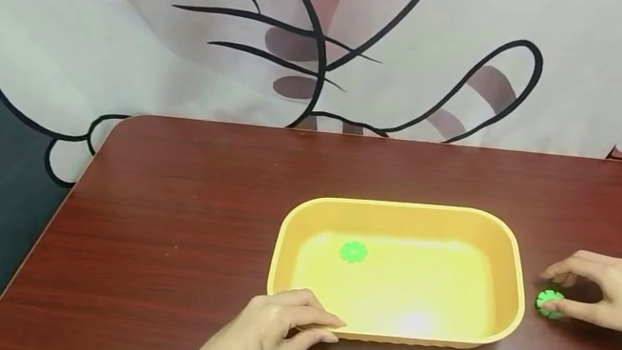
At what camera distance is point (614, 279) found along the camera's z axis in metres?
0.37

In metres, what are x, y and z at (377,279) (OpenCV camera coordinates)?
(0.073, 0.128, 0.476)

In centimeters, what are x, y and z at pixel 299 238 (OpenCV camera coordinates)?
(-1.2, 7.4, 46.5)

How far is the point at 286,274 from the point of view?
0.46m

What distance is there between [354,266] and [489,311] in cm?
15.6

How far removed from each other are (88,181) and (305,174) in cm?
28.3

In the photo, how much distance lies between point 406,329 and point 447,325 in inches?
1.68

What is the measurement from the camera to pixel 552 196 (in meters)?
0.55

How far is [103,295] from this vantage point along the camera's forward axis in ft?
1.61

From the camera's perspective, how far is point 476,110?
1.871 feet

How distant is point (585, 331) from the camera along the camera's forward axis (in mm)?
422

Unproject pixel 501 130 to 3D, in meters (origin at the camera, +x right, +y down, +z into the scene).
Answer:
(0.254, -0.067, 0.584)

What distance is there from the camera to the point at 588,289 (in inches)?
16.86

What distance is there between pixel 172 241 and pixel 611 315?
1.552 feet

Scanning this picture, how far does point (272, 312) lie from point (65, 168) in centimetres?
40.5

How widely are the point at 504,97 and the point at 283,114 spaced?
11.49 inches

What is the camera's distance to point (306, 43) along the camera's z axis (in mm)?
552

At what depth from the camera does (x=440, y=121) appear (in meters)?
0.60
